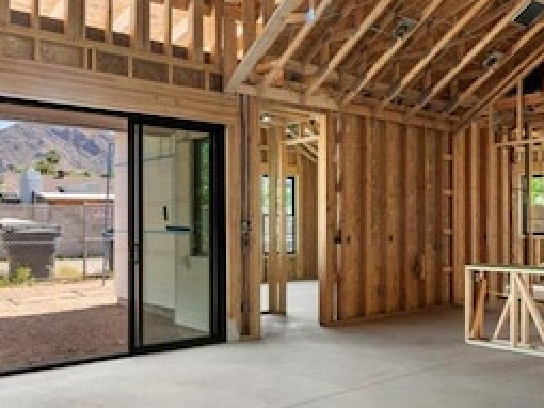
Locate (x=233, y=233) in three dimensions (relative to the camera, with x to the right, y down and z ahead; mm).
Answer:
(-385, 368, 7213)

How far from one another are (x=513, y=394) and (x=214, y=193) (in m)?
4.22

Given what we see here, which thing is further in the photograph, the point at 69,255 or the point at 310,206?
the point at 69,255

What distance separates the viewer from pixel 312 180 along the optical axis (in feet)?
48.7

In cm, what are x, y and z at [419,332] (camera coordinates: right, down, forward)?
(192, 166, 720)

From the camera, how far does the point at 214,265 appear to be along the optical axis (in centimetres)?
720

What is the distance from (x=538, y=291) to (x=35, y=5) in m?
7.63

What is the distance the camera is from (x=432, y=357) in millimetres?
5746

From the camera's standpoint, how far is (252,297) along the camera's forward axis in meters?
7.26

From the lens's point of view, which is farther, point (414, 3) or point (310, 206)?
point (310, 206)

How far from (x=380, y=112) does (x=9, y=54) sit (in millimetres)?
4748

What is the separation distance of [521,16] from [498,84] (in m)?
1.91

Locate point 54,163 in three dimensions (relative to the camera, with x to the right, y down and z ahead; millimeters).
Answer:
(-8399, -1585, 26434)

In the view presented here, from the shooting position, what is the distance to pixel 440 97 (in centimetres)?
937

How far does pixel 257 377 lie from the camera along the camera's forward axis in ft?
17.8

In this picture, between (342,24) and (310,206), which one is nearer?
(342,24)

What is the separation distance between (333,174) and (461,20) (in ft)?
8.94

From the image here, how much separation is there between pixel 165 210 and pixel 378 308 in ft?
11.4

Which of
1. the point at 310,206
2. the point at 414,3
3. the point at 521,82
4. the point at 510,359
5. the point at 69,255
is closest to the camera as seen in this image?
the point at 510,359

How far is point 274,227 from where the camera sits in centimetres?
961

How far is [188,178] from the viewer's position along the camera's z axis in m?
7.31

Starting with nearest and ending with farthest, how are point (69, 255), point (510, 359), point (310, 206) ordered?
point (510, 359), point (310, 206), point (69, 255)

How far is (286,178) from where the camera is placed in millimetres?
14233
